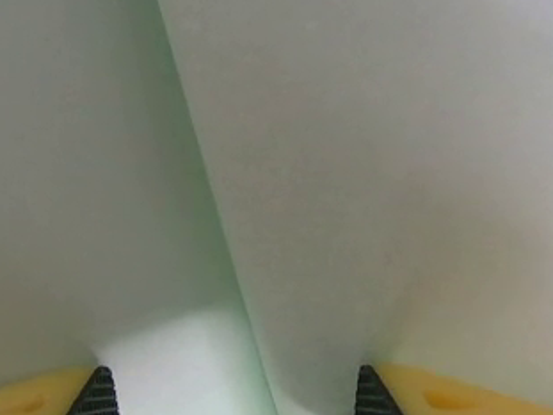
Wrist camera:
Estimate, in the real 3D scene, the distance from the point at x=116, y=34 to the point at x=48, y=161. 1.6 cm.
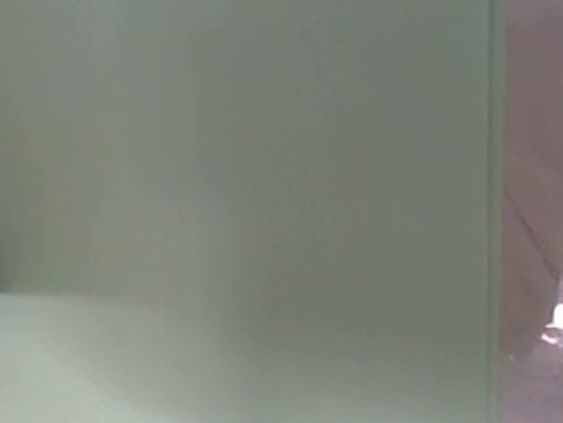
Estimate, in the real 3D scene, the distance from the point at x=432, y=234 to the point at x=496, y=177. 0.9 cm.
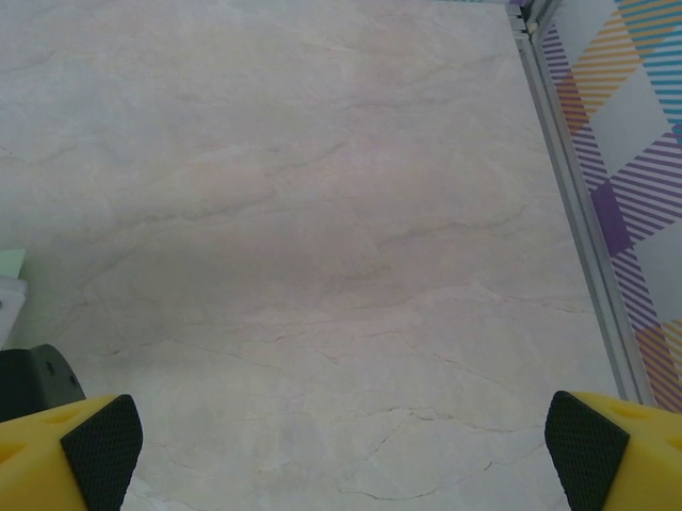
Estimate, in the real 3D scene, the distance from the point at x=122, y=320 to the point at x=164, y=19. 38.3 cm.
